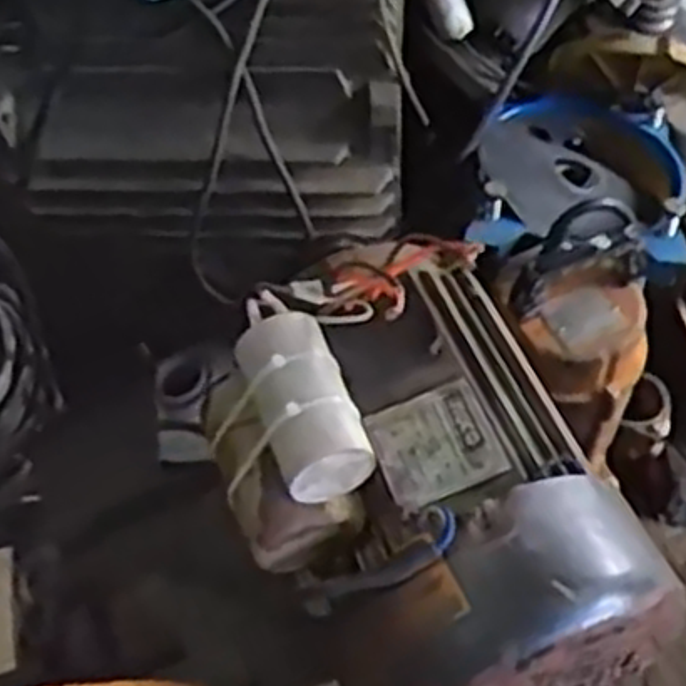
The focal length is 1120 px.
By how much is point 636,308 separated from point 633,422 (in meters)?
0.199

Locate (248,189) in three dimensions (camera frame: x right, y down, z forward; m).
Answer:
(-0.081, -0.134, 0.982)

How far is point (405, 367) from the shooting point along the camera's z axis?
0.657 metres

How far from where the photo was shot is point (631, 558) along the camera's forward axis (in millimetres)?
586

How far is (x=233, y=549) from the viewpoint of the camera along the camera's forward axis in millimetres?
786

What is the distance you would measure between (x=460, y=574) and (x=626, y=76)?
0.622 m

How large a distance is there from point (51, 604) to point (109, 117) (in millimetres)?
402

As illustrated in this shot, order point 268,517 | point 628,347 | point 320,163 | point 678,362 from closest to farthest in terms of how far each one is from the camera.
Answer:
point 268,517 → point 628,347 → point 320,163 → point 678,362

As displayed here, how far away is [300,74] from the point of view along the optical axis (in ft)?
3.175

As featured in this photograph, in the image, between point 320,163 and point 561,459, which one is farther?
point 320,163

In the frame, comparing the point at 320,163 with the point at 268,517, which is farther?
the point at 320,163

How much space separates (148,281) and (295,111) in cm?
20.5

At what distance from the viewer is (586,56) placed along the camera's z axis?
1016 millimetres

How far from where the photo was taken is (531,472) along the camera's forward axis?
24.20 inches

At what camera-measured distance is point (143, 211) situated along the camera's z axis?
3.264ft

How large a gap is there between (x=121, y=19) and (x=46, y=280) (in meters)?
0.244

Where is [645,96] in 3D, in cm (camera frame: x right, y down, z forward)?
(29.1, -23.8, 104.5)

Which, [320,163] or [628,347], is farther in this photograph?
[320,163]

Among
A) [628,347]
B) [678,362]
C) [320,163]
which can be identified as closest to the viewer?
[628,347]

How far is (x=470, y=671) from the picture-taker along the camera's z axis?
55.6cm

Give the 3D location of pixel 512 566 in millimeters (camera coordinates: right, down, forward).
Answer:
(86, 112, 569)

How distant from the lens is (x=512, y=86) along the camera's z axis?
3.504 feet

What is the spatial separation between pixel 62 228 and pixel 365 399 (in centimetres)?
46.4
